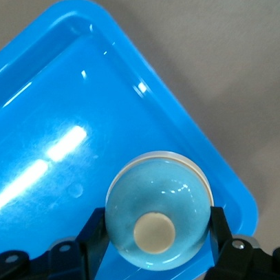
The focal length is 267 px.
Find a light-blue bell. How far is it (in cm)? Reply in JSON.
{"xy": [157, 211], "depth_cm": 12.8}
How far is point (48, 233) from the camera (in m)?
0.276
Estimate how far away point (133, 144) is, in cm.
26.0
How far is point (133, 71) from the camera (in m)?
0.223
